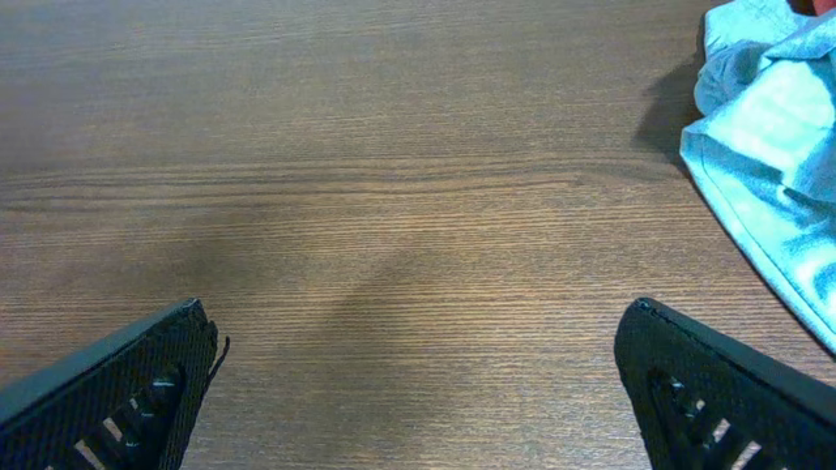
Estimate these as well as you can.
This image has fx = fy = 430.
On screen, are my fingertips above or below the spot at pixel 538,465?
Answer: In the photo, the fingertips are above the spot at pixel 538,465.
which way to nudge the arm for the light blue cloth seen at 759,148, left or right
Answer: That's right.
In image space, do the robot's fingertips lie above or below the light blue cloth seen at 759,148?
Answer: The robot's fingertips appear below the light blue cloth seen at 759,148 in the photo.
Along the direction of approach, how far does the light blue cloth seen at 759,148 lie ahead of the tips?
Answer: About 151 millimetres, forward only.
